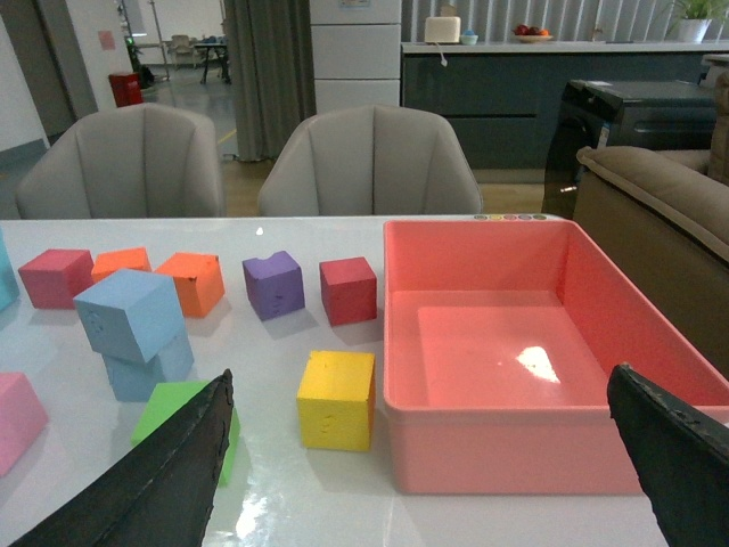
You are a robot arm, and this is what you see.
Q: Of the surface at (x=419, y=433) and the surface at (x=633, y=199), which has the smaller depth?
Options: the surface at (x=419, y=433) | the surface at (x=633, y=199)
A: the surface at (x=419, y=433)
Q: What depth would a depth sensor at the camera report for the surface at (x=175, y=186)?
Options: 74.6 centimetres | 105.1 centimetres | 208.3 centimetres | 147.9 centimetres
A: 105.1 centimetres
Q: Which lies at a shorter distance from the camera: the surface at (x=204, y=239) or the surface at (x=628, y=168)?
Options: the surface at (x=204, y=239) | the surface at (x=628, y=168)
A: the surface at (x=204, y=239)
